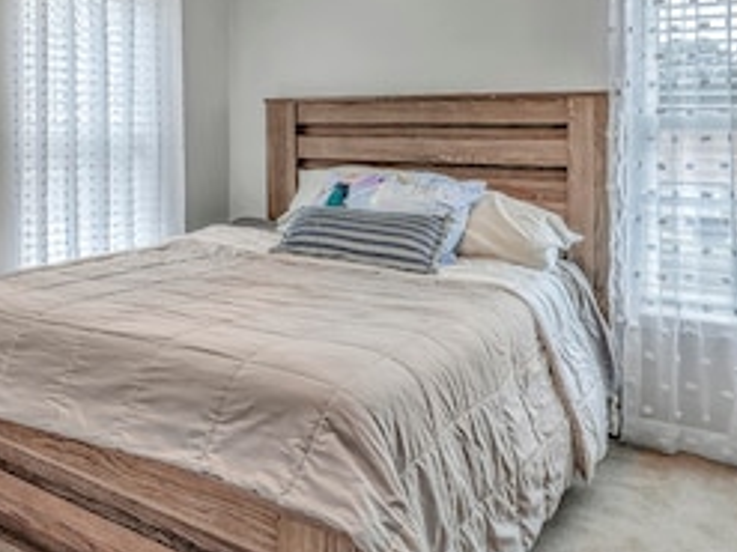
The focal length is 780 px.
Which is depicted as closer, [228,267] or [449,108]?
[228,267]

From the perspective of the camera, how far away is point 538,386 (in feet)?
7.93

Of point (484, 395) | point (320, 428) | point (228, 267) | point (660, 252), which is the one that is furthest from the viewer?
point (660, 252)

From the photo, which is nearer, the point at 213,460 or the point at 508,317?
the point at 213,460

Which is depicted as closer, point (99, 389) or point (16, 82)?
point (99, 389)

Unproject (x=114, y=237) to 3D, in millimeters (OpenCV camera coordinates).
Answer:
(-1114, -160, 3290)

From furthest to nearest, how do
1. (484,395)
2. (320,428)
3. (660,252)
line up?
(660,252)
(484,395)
(320,428)

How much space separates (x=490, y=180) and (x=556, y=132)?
1.06ft

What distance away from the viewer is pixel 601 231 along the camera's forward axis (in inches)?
132

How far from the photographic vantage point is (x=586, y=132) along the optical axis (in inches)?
130

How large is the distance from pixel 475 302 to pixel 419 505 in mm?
846

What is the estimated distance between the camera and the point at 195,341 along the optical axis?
1.73m

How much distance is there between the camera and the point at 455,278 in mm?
2654

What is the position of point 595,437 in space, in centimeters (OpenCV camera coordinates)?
(63, 45, 272)

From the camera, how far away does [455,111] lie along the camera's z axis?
11.6 ft

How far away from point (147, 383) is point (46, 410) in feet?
0.99

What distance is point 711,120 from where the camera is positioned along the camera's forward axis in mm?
3177

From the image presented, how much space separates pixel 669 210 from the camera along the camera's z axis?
3.28 metres

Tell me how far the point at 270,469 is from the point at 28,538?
84 cm

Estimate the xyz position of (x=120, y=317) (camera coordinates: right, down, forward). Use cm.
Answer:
(-61, 11, 188)

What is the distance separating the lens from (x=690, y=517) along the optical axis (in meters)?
2.87

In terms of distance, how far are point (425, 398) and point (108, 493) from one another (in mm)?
725

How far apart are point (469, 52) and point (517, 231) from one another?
0.94 m
